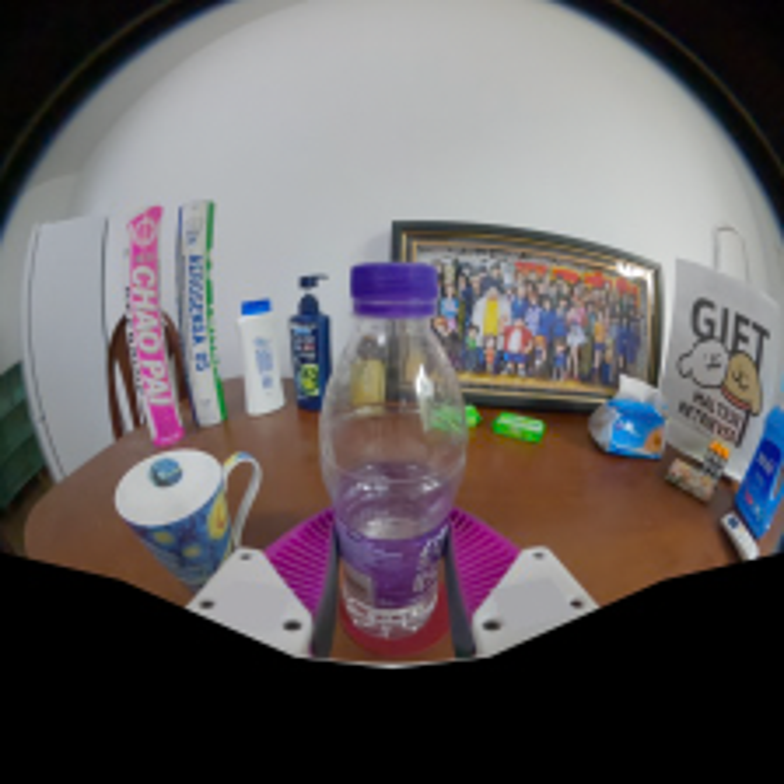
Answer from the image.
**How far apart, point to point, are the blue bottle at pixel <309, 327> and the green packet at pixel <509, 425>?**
14.3 inches

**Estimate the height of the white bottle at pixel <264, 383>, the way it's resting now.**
7.5 inches

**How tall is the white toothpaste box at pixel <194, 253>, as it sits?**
14.6 inches

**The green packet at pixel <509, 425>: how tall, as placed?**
0.9 inches

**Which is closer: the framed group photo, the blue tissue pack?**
the blue tissue pack

